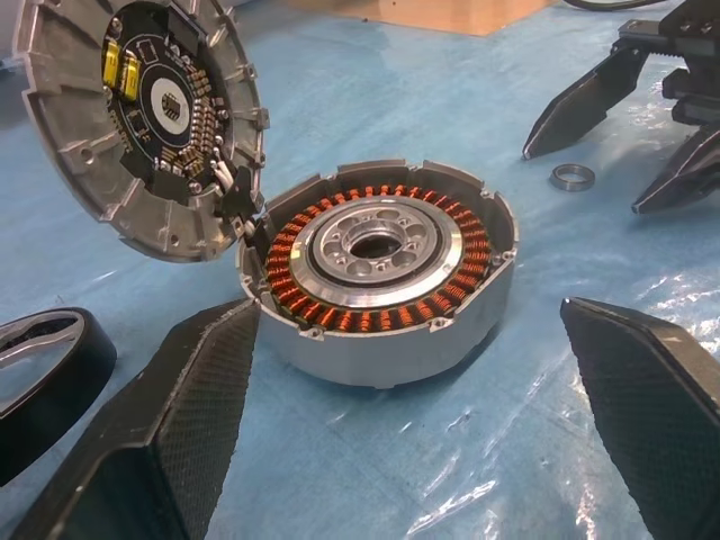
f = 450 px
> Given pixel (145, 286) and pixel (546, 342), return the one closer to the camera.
pixel (546, 342)
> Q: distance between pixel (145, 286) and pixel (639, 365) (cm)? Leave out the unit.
18.6
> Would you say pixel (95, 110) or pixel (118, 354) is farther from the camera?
pixel (118, 354)
